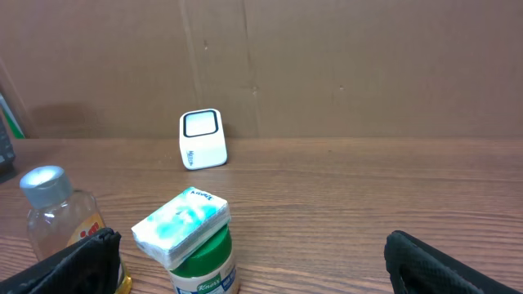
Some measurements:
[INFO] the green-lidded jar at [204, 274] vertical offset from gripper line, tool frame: Down 5.1 inches.
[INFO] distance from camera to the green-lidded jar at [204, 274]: 9.2 inches.
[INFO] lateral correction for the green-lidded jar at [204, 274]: Left 1.9 inches.
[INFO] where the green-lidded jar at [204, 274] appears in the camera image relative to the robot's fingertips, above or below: Below.
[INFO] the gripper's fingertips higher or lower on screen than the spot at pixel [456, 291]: Higher.
